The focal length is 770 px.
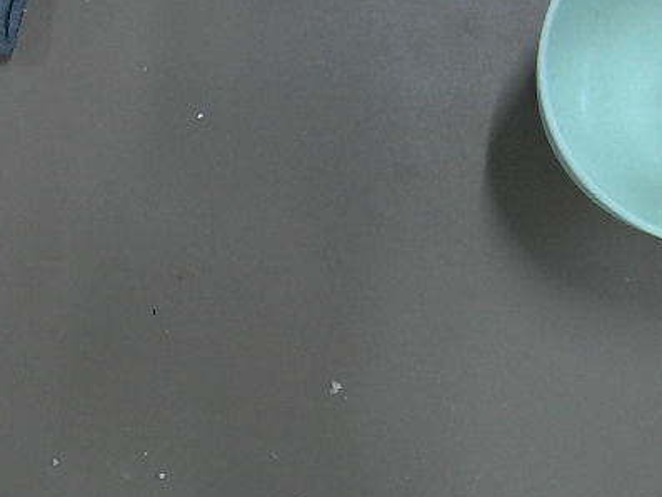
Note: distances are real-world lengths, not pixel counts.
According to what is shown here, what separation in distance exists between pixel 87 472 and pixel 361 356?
136mm

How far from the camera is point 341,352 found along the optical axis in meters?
0.345

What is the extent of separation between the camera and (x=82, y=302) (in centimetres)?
35.0

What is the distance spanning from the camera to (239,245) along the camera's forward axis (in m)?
0.349

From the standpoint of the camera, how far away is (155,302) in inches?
13.73

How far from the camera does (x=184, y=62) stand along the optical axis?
1.161 feet

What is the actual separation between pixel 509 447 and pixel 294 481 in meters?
0.095

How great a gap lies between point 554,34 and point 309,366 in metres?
0.170

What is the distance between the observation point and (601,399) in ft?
1.113

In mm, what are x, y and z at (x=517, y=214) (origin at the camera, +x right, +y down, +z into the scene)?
(82, -15, 344)

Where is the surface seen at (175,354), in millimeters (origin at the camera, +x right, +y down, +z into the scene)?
(-71, 48, 347)

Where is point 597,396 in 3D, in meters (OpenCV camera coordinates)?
(0.114, 0.063, 0.339)

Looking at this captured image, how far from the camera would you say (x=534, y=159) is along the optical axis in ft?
1.133

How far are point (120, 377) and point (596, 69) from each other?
0.247 meters

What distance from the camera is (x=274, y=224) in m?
0.349

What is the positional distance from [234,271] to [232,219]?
24mm

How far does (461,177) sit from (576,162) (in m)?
0.068

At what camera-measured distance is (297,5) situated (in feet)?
1.158
